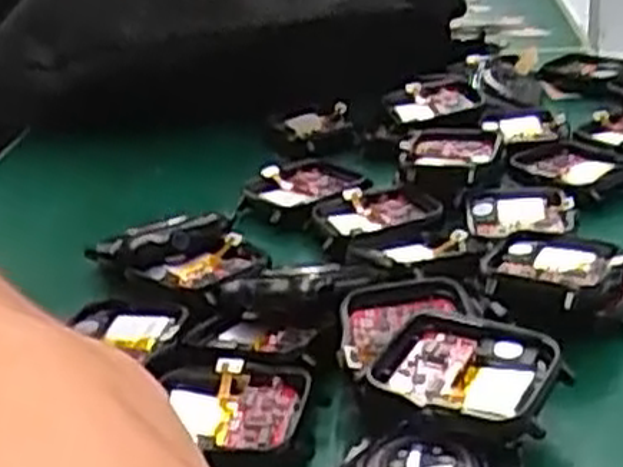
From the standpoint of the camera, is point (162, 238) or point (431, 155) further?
point (431, 155)

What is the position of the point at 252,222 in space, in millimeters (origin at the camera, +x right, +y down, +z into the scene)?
(-22, -4, 391)

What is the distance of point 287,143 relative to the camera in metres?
0.457

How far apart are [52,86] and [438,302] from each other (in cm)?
27.9

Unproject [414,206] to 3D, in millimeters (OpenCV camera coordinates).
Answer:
(38, -10, 370)

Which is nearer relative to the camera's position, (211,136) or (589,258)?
(589,258)

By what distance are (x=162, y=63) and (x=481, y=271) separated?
219 mm

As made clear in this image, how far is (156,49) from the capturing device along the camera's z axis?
0.450 m

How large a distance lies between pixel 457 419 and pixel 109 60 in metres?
0.292

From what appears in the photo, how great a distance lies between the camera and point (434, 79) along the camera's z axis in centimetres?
46.9

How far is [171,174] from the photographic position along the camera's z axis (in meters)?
0.512

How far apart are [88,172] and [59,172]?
0.061 ft

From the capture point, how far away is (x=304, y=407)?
0.263 m

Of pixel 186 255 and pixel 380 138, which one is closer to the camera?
pixel 186 255

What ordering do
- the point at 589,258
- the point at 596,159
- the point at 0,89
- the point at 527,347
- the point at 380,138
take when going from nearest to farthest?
the point at 527,347, the point at 589,258, the point at 596,159, the point at 380,138, the point at 0,89

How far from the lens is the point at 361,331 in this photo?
27.4 centimetres

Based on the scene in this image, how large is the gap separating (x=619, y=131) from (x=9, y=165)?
326 millimetres

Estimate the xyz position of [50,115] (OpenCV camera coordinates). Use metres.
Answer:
(-0.129, -0.059, 0.511)

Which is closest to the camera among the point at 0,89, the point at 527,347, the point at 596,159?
the point at 527,347

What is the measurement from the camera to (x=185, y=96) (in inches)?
18.31

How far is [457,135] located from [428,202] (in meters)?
0.057

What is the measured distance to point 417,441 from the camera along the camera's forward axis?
23.3 cm

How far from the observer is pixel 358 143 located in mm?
451
